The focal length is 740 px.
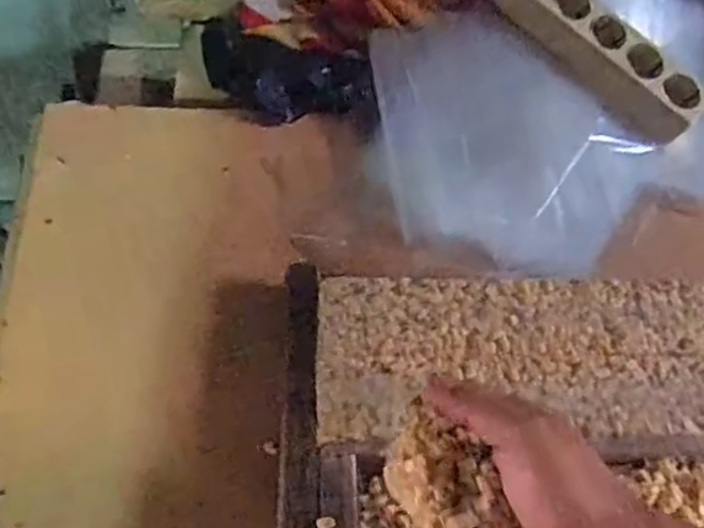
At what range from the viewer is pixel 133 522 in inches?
19.89

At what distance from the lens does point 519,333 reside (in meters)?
0.546

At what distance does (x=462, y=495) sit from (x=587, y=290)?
0.248 metres

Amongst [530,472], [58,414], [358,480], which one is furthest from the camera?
[58,414]

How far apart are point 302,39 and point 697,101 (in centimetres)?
38.4

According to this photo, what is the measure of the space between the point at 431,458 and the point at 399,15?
0.483m

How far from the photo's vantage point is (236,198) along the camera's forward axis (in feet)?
2.156

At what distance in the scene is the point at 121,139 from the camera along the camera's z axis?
26.27 inches

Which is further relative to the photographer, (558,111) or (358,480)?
(558,111)

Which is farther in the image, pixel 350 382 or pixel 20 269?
pixel 20 269

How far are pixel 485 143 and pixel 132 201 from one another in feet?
1.059

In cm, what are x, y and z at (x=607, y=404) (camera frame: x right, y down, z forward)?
(17.8, 9.8, 51.7)

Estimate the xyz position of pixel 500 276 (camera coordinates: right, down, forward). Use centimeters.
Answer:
(11.3, 1.0, 56.4)

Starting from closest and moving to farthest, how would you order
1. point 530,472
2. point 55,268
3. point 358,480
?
point 530,472, point 358,480, point 55,268

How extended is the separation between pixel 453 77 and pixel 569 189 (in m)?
0.148

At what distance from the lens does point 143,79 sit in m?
0.773

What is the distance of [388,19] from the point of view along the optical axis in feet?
2.369

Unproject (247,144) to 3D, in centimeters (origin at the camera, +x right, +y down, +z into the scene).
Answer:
(-9.7, -11.2, 68.7)

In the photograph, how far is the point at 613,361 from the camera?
0.541m

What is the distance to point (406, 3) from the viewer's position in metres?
0.717

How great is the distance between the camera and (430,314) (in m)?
0.546

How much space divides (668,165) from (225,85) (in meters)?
0.429

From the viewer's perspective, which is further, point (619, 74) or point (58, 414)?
point (619, 74)
